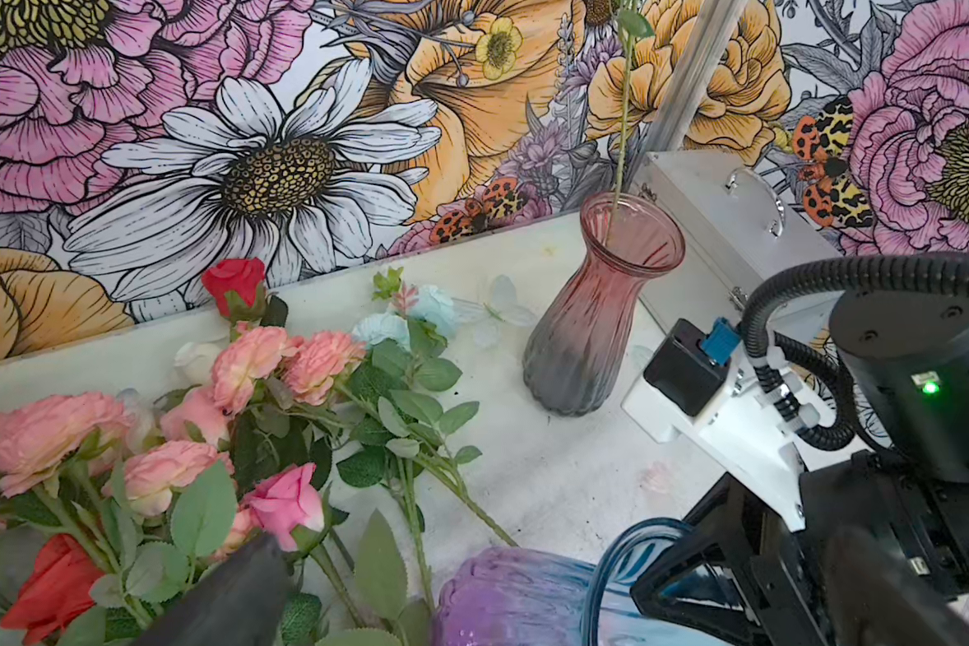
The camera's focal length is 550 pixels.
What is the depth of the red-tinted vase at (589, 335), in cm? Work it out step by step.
Actual span: about 22.8 cm
Edge pixels: (558, 414), (645, 200)
Span in the image = sqrt((645 - 558)^2 + (414 - 200)^2) = 231 px
Depth = focal length * actual span / span in the image = 550 * 22.8 / 231 = 54.3 cm
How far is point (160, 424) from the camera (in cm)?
43.2
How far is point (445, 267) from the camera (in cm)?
71.1
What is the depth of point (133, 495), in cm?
35.2
